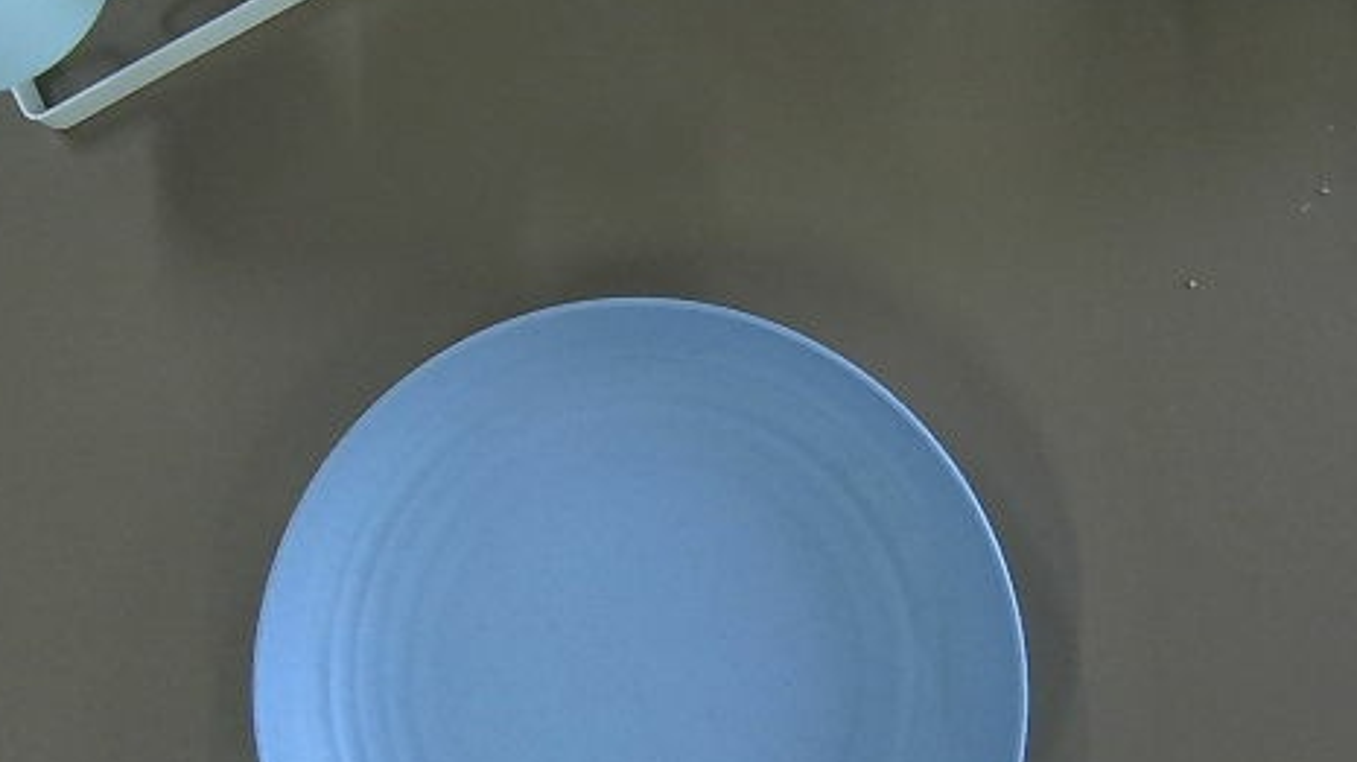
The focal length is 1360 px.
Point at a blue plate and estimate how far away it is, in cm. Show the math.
Pixel: (643, 672)
Endpoints: (255, 680), (1025, 680)
Size in pixels = 1025 − 255 = 770 px
Physical size ≈ 22.5 cm
Depth = focal length × physical size / size in pixels = 1360 × 22.5 / 770 = 39.7 cm
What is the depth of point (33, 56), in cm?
35.2
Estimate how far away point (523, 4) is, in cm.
43.3
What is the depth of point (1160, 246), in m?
0.414
